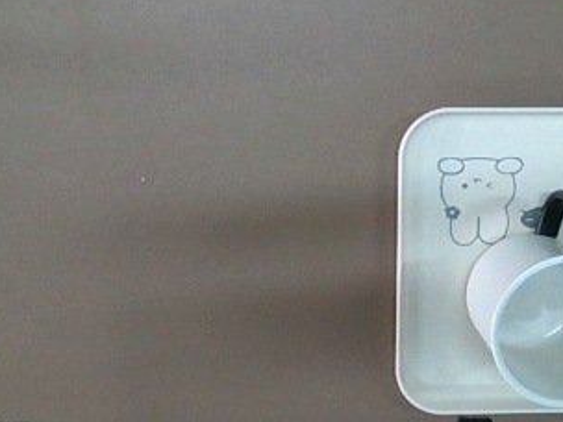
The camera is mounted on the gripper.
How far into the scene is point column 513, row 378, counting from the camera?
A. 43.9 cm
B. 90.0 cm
A.

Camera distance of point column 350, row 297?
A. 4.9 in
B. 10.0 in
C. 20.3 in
C.

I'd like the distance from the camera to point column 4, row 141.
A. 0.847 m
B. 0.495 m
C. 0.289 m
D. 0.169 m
B.

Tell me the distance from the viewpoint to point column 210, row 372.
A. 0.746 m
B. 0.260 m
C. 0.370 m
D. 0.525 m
D.

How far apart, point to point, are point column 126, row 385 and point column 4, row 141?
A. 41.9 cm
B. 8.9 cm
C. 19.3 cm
C.

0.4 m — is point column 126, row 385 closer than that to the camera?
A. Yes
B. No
B.

